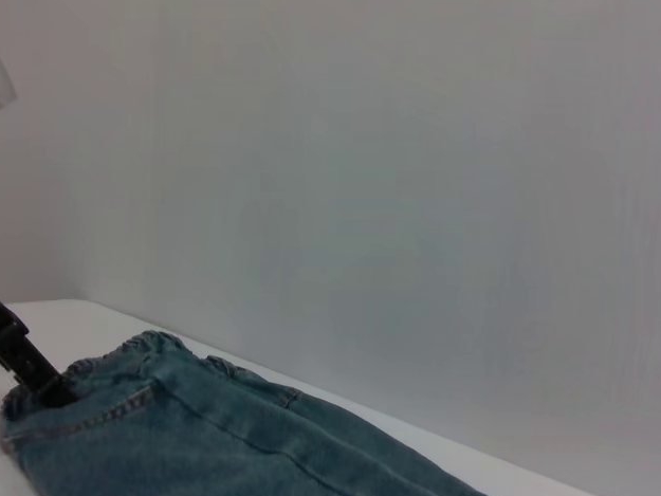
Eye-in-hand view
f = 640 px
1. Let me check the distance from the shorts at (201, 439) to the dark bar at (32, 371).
about 0.136 meters
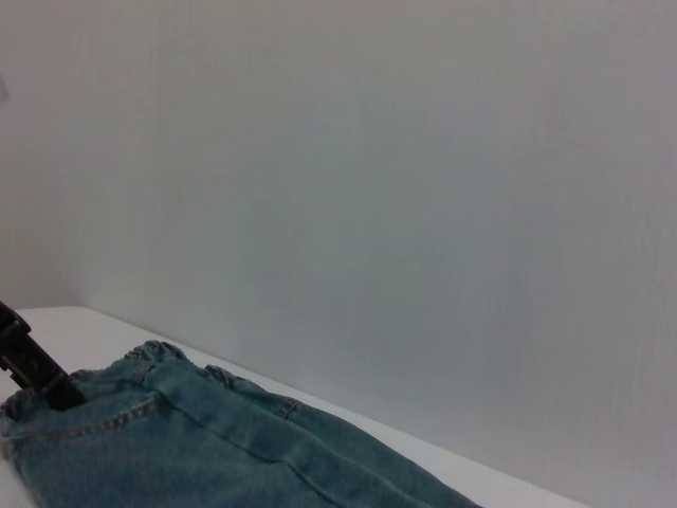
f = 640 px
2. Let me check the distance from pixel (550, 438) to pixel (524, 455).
about 0.026 meters
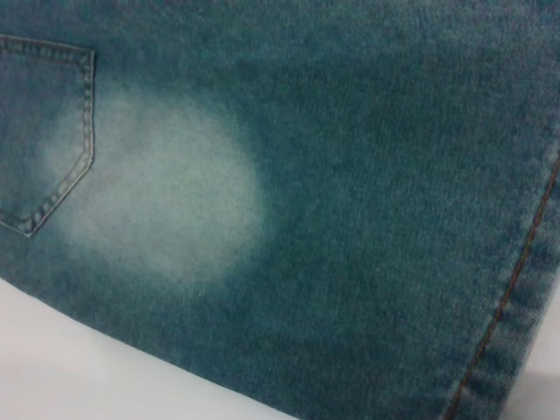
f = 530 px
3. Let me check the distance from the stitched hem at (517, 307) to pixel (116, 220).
about 0.199 meters
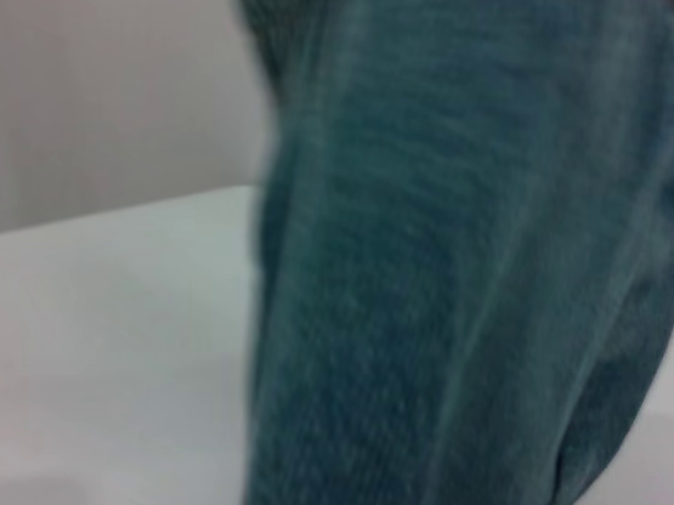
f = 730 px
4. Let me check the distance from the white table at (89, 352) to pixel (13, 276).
about 0.146 meters
